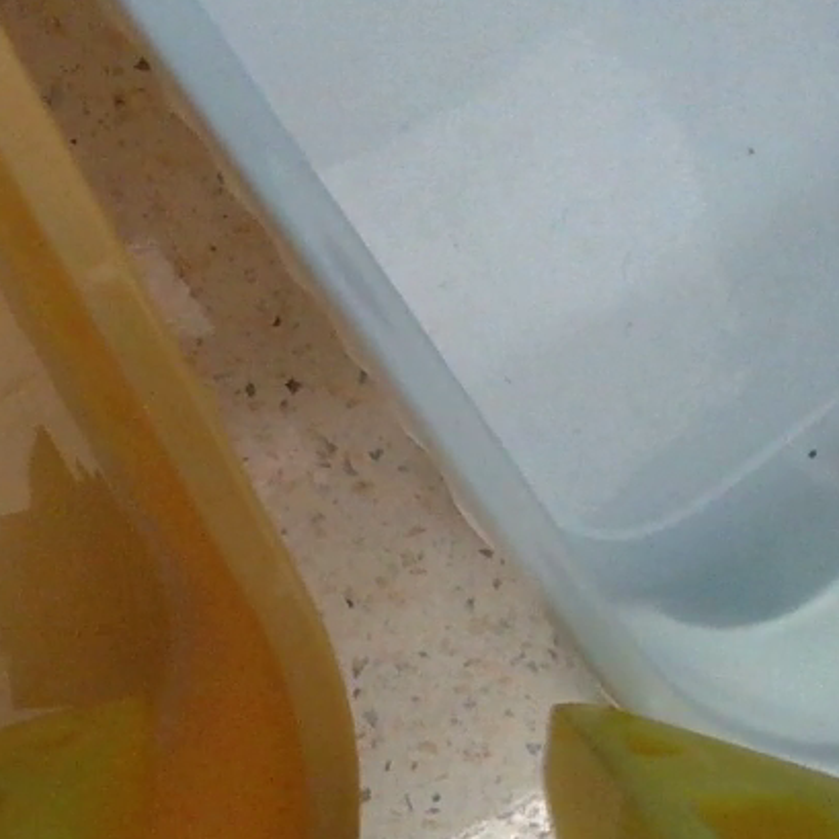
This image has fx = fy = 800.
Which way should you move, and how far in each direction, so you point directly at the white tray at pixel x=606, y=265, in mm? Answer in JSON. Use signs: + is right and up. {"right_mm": 46, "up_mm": 37}
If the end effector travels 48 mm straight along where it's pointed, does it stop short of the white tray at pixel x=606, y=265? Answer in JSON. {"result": true}
